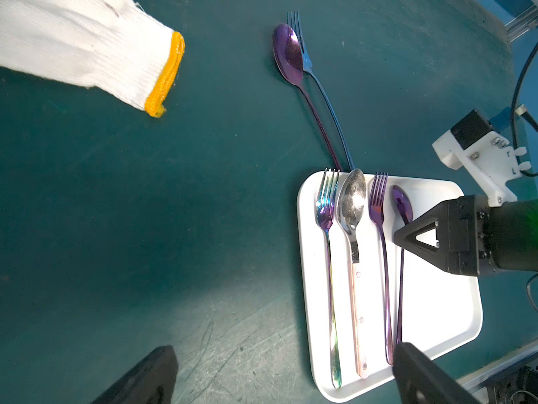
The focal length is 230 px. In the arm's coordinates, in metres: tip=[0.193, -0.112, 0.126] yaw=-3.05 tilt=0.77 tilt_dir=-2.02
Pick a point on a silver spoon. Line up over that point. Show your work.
Silver spoon: pixel (351, 207)
Where the gripper would land: (227, 293)
Offset right in the image ≈ 0.125 m
Offset up in the image ≈ 0.078 m
Image right, in the arm's axes = (cos(yaw), sin(yaw)) = (cos(-3.05), sin(-3.05)) = (-0.996, -0.091)
Image up, in the arm's axes = (-sin(yaw), cos(yaw)) = (0.091, -0.996)
Move = offset right × image right + offset up × image up = 0.125 × (-0.996, -0.091) + 0.078 × (0.091, -0.996) = (-0.117, -0.089) m
New position = tip + move = (0.193, -0.112) + (-0.117, -0.089) = (0.076, -0.201) m
Length of the move = √((-0.117)² + (-0.089)²) = 0.147 m
Lined up before the move (within 0.02 m)? 0.147 ≥ 0.02, so no
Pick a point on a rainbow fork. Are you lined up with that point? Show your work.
Rainbow fork: pixel (326, 223)
Where the gripper would land: (227, 293)
Offset right in the image ≈ 0.100 m
Offset up in the image ≈ 0.060 m
Image right, in the arm's axes = (cos(yaw), sin(yaw)) = (cos(-3.05), sin(-3.05)) = (-0.996, -0.091)
Image up, in the arm's axes = (-sin(yaw), cos(yaw)) = (0.091, -0.996)
Move = offset right × image right + offset up × image up = 0.100 × (-0.996, -0.091) + 0.060 × (0.091, -0.996) = (-0.094, -0.069) m
New position = tip + move = (0.193, -0.112) + (-0.094, -0.069) = (0.099, -0.181) m
Length of the move = √((-0.094)² + (-0.069)²) = 0.117 m
Lined up (within 0.02 m)? 0.117 ≥ 0.02, so no
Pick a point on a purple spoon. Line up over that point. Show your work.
Purple spoon: pixel (401, 204)
Where the gripper would land: (227, 293)
Offset right in the image ≈ 0.220 m
Offset up in the image ≈ 0.089 m
Image right, in the arm's axes = (cos(yaw), sin(yaw)) = (cos(-3.05), sin(-3.05)) = (-0.996, -0.091)
Image up, in the arm's axes = (-sin(yaw), cos(yaw)) = (0.091, -0.996)
Move = offset right × image right + offset up × image up = 0.220 × (-0.996, -0.091) + 0.089 × (0.091, -0.996) = (-0.211, -0.109) m
New position = tip + move = (0.193, -0.112) + (-0.211, -0.109) = (-0.018, -0.221) m
Length of the move = √((-0.211)² + (-0.109)²) = 0.237 m
Lined up before the move (within 0.02 m)? 0.237 ≥ 0.02, so no
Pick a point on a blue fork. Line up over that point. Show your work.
Blue fork: pixel (307, 63)
Where the gripper would land: (227, 293)
Offset right in the image ≈ 0.082 m
Offset up in the image ≈ 0.235 m
Image right, in the arm's axes = (cos(yaw), sin(yaw)) = (cos(-3.05), sin(-3.05)) = (-0.996, -0.091)
Image up, in the arm's axes = (-sin(yaw), cos(yaw)) = (0.091, -0.996)
Move = offset right × image right + offset up × image up = 0.082 × (-0.996, -0.091) + 0.235 × (0.091, -0.996) = (-0.060, -0.242) m
New position = tip + move = (0.193, -0.112) + (-0.060, -0.242) = (0.133, -0.354) m
Length of the move = √((-0.060)² + (-0.242)²) = 0.249 m
Lined up before the move (within 0.02 m)? 0.249 ≥ 0.02, so no
